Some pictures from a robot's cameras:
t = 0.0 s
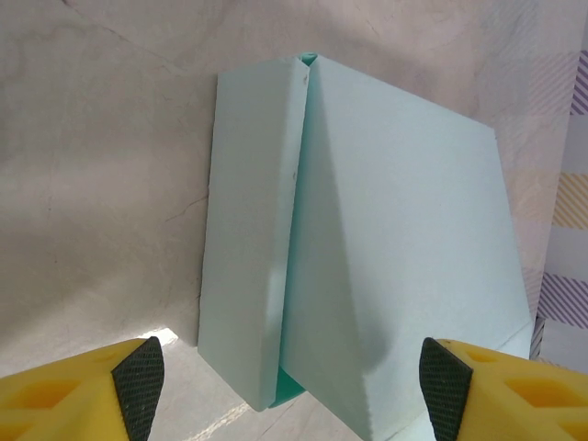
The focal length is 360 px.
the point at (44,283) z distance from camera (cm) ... 9.8
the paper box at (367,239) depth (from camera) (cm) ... 10.1
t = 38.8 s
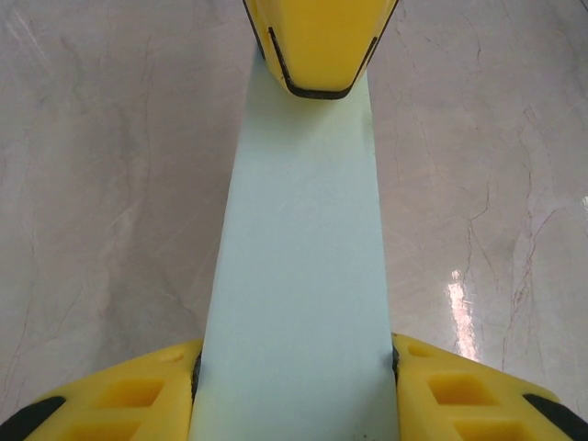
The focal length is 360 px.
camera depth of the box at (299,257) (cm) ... 8.5
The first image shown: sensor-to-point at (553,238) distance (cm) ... 59.8
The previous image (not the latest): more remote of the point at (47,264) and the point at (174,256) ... point at (174,256)
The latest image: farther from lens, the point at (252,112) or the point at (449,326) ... point at (449,326)
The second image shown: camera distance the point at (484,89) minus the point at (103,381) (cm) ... 20.6
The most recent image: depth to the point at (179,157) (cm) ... 23.3
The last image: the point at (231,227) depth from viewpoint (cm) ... 8.9
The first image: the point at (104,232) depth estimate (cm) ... 10.6
